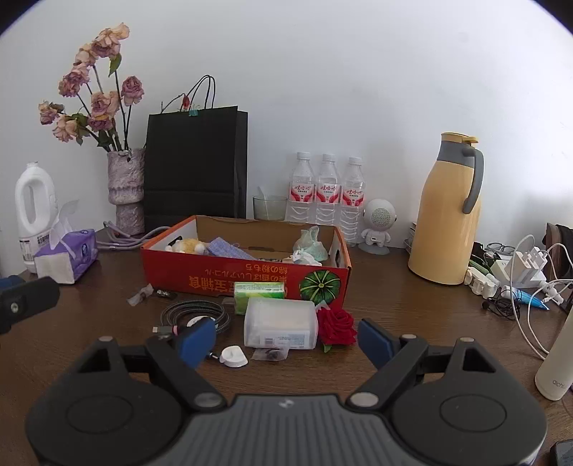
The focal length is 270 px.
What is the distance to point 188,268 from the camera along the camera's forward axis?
0.388 metres

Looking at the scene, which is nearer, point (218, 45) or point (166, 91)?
point (218, 45)

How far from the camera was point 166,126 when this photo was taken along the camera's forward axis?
1.783ft

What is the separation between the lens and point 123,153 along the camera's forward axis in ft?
1.821

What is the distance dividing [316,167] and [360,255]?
24.1 cm

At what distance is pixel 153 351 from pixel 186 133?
603mm

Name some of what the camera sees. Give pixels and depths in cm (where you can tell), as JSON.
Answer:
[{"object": "white jug", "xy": [34, 212]}, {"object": "white hook", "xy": [232, 357], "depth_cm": 27.5}, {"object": "black paper bag", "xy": [195, 165], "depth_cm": 56.7}, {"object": "yellow thermos", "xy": [446, 212], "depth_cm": 45.3}, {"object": "small dark packet", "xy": [270, 354], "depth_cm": 28.4}, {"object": "clear plastic case", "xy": [281, 324]}]

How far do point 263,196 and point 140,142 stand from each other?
41.8 cm

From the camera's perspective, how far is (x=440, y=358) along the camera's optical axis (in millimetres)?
80

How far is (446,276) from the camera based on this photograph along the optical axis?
0.482m

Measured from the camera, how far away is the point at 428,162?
612 mm

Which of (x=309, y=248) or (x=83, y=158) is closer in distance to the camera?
(x=309, y=248)

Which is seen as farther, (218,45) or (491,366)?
(218,45)

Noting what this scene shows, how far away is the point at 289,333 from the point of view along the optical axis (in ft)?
0.951

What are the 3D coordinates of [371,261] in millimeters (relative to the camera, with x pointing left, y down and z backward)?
(-191, 7, -591)

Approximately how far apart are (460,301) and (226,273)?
424mm

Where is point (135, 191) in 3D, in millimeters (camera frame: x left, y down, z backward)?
(404, -177, -612)

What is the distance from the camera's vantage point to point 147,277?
1.324 feet
